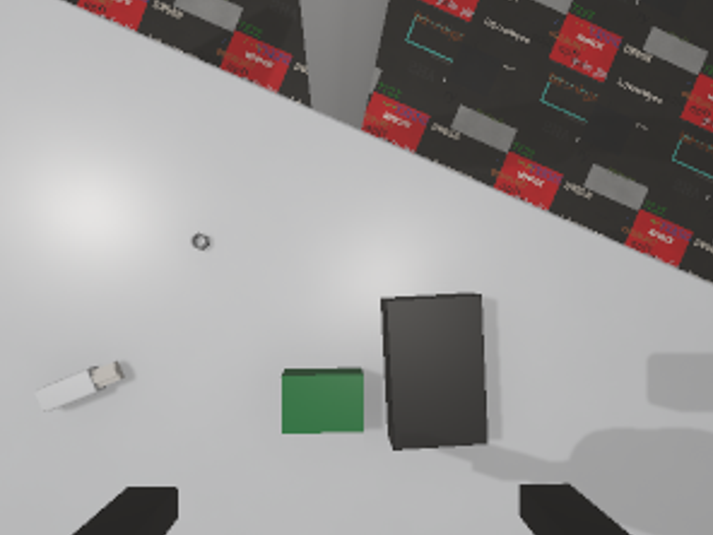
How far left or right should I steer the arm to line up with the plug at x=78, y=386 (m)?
Left: 0.167 m
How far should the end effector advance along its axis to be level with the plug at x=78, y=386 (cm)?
Roughly 16.2 cm
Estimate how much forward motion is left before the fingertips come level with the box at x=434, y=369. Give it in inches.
Roughly 6.1 in
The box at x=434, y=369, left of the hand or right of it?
Right
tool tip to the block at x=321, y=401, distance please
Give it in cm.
Roughly 16.0 cm
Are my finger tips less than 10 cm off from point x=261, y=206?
No
